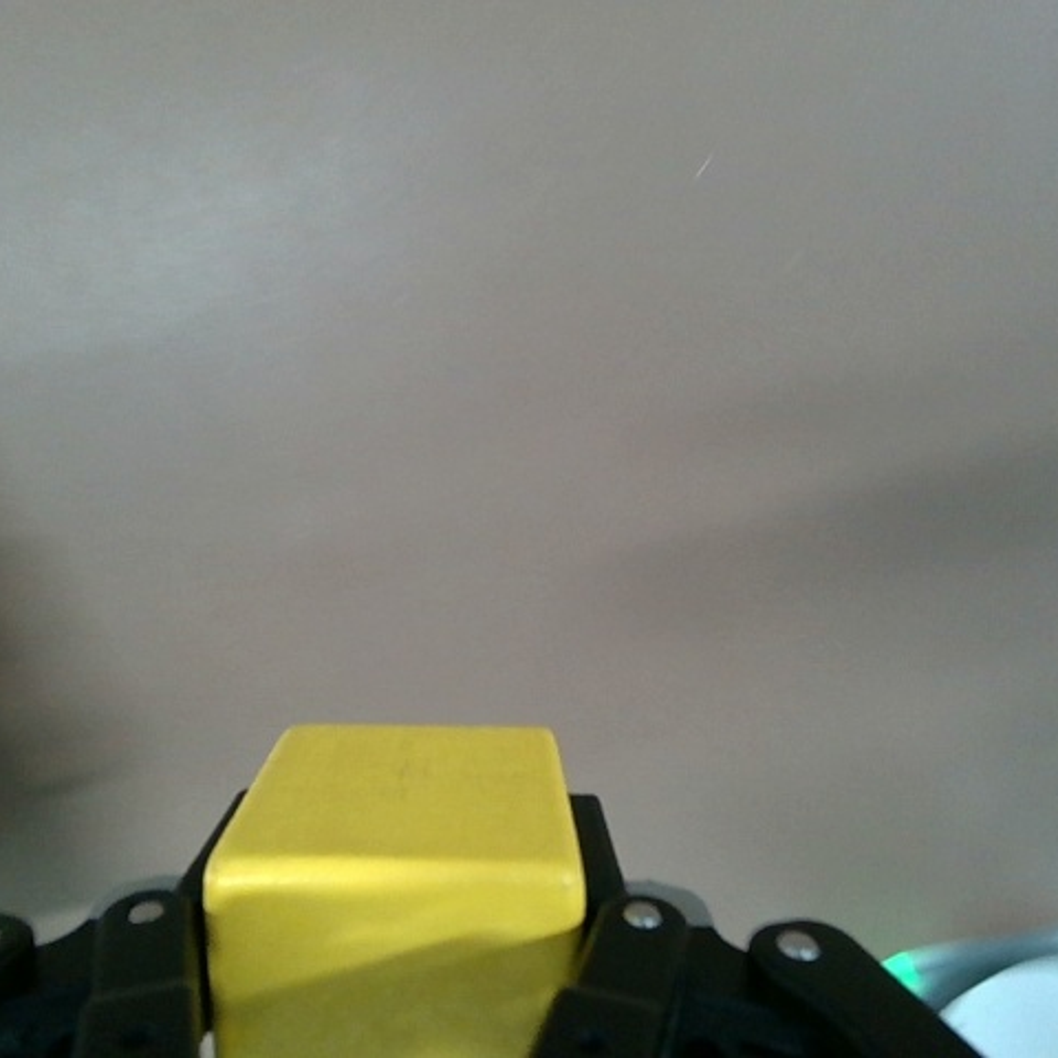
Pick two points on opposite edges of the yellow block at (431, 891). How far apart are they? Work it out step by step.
Physical size: about 5.0 cm
Edge pixels: (206, 891), (583, 891)
Size in the image = 583 - 206 = 377 px
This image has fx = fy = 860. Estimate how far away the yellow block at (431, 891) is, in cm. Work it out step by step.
Depth = focal length * physical size / size in the image = 860 * 5.0 / 377 = 11.4 cm
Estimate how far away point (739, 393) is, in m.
0.470
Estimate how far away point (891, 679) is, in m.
0.516
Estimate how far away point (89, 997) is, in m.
0.096
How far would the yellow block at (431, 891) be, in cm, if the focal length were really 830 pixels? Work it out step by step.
Depth = focal length * physical size / size in the image = 830 * 5.0 / 377 = 11.0 cm
